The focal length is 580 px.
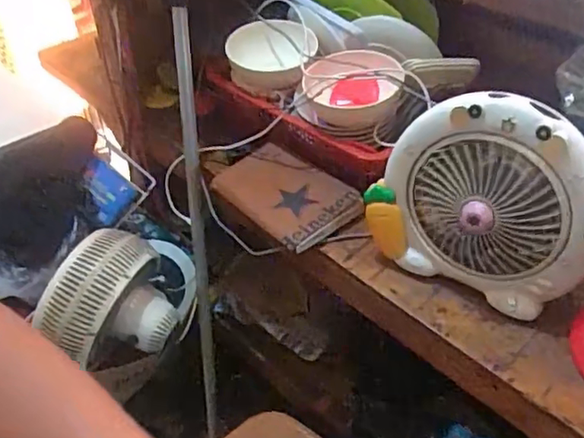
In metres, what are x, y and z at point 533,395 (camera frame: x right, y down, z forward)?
(0.275, 0.201, 0.659)

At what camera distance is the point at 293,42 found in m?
0.94

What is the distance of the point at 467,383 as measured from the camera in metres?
0.72

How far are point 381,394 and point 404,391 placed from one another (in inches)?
1.75

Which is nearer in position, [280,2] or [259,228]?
[259,228]

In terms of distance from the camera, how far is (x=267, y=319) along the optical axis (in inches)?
45.04

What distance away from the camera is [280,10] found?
39.74 inches

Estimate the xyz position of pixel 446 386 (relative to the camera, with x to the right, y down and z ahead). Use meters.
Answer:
(0.282, 0.305, 1.057)

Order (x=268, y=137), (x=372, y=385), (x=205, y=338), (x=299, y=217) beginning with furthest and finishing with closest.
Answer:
(x=205, y=338)
(x=372, y=385)
(x=268, y=137)
(x=299, y=217)

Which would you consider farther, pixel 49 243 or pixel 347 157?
pixel 49 243

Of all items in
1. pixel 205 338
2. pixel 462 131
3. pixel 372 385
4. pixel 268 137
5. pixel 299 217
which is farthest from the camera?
pixel 205 338

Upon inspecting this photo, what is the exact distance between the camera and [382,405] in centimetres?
110.6

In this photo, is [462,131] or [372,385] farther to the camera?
[372,385]

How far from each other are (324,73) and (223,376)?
27.74 inches

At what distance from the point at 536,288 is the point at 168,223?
716 millimetres

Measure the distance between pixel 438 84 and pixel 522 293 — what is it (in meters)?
0.35

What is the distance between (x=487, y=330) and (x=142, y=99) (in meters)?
0.71

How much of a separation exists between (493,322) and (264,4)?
25.50 inches

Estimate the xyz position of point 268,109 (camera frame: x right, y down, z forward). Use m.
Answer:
(-0.037, -0.167, 0.895)

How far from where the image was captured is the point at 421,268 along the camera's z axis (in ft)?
2.50

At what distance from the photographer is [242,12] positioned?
1.01 m

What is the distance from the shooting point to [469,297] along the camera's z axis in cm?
73.7

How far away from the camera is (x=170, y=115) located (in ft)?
3.46
